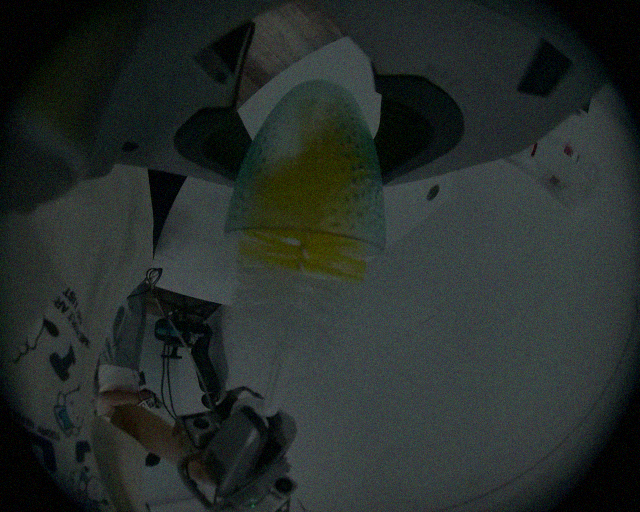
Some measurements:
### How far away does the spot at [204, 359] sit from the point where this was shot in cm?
~115.1 cm.

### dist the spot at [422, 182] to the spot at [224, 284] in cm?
~65.9 cm.

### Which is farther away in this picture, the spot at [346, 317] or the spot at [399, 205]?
The spot at [346, 317].

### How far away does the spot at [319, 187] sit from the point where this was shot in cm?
~4.7 cm.

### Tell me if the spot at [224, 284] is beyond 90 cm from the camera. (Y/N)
N.

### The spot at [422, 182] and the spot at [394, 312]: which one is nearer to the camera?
The spot at [422, 182].

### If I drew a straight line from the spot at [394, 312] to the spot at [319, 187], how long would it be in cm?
~74.1 cm.

